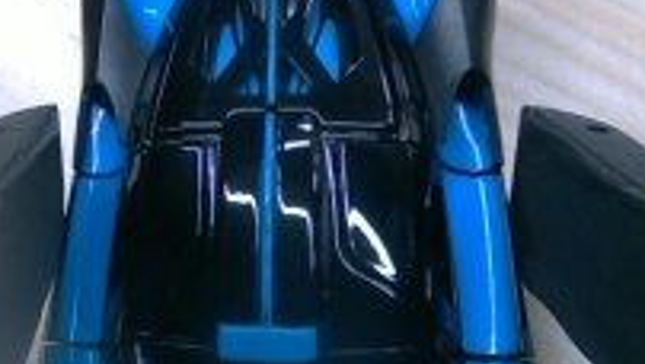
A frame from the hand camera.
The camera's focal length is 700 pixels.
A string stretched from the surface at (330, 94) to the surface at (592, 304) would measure 3.7 cm.
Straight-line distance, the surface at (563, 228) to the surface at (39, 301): 6.2 cm.
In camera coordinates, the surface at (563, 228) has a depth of 8.7 cm.
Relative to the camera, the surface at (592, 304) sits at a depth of 8.3 cm.
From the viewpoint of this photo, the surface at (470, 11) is 8.6 cm away.
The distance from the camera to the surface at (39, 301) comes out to 8.1 cm.
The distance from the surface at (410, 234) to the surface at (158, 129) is 3.1 cm.
